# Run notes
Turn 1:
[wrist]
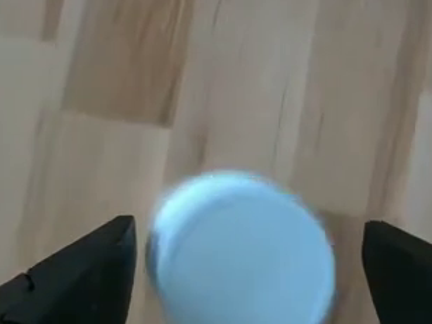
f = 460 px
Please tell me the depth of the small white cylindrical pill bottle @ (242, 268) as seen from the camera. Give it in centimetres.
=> ~8.7 cm
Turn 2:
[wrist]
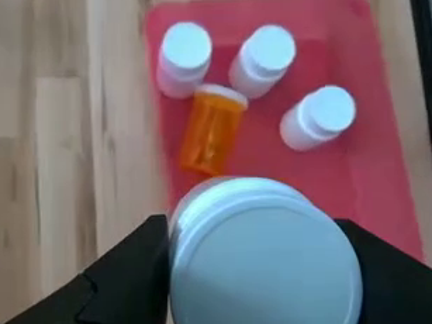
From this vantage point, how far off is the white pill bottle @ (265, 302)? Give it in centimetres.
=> ~8.1 cm
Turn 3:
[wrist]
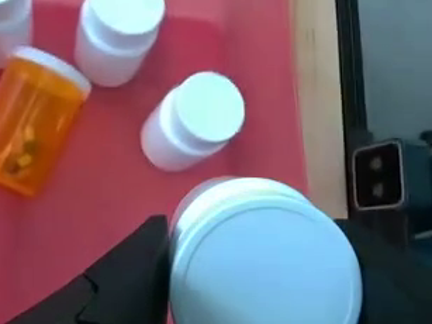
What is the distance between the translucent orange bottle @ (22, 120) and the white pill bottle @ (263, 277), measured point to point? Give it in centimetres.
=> ~18.7 cm
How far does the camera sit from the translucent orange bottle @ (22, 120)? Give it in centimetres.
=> ~22.9 cm
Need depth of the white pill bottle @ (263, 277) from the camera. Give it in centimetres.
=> ~8.1 cm
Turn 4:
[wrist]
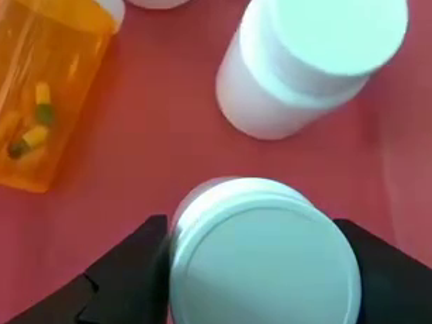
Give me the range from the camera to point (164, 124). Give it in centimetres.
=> ~17.3 cm
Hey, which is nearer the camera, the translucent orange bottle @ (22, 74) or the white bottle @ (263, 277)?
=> The white bottle
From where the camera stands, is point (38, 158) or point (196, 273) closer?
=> Point (196, 273)
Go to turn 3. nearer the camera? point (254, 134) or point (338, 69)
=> Point (254, 134)
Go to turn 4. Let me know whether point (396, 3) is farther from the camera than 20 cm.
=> No
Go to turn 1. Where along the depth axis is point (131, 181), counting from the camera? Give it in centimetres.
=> ~15.4 cm
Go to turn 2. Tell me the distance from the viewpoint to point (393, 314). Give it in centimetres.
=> ~7.5 cm
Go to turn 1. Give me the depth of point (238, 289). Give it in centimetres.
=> ~8.7 cm
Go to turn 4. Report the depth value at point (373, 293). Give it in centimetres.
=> ~8.1 cm
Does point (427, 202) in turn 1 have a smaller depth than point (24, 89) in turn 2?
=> Yes
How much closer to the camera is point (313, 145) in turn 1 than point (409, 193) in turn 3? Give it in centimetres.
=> 12.3 cm
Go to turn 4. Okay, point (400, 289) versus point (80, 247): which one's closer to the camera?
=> Point (400, 289)
